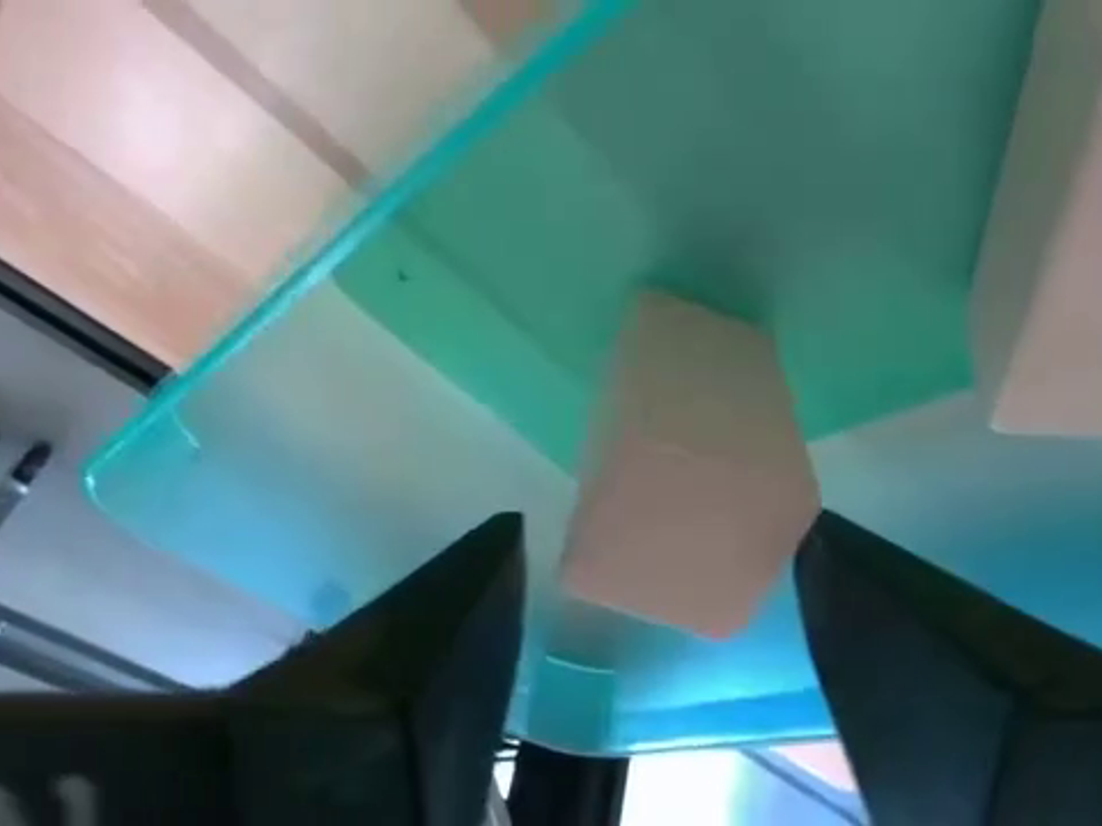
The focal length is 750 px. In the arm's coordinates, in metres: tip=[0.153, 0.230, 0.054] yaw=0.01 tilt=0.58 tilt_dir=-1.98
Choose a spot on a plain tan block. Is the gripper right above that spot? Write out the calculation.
Plain tan block: pixel (689, 478)
Where the gripper would land: (661, 544)
Gap right in the picture ≈ 0.002 m
Gap up in the picture ≈ 0.016 m
Picture right, in the arm's axes = (cos(yaw), sin(yaw)) = (cos(0.01), sin(0.01)) = (1.000, 0.010)
Picture up, in the arm's axes = (-sin(yaw), cos(yaw)) = (-0.010, 1.000)
Move = gap right · picture right + gap up · picture up = 0.002 · (1.000, 0.010) + 0.016 · (-0.010, 1.000) = (0.002, 0.016) m
Goal = tip + move = (0.153, 0.230) + (0.002, 0.016) = (0.155, 0.246) m
Distance to move = √(0.002² + 0.016²) = 0.016 m
Lined up (within 0.02 m)? 0.016 < 0.02, so yes
